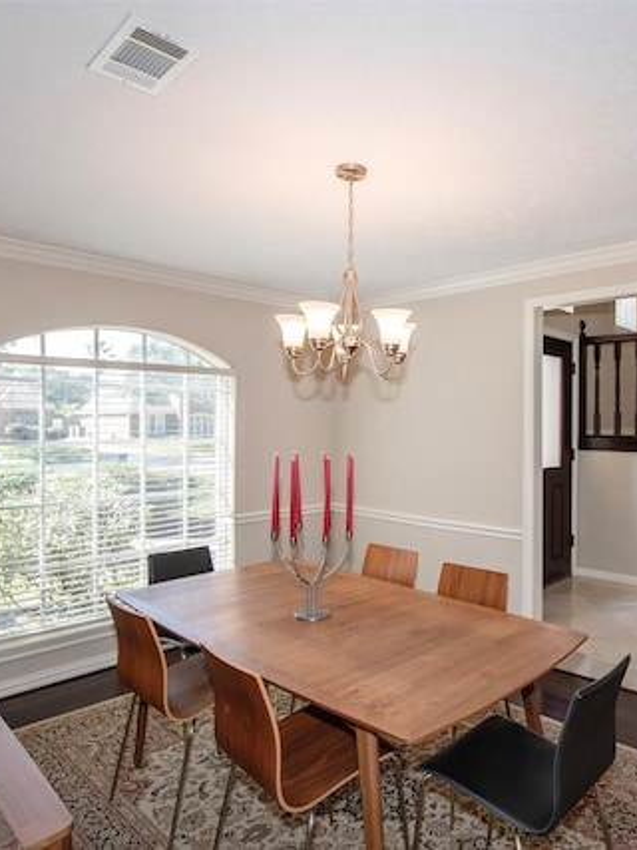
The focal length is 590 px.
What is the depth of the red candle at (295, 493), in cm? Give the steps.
Endpoints: (296, 453), (295, 542)
True size ~ 33.3 cm
Apparent size = sqrt((296 - 295)**2 + (542 - 453)**2) = 89 px
Depth = focal length * true size / apparent size = 590 * 33.3 / 89 = 220.8 cm
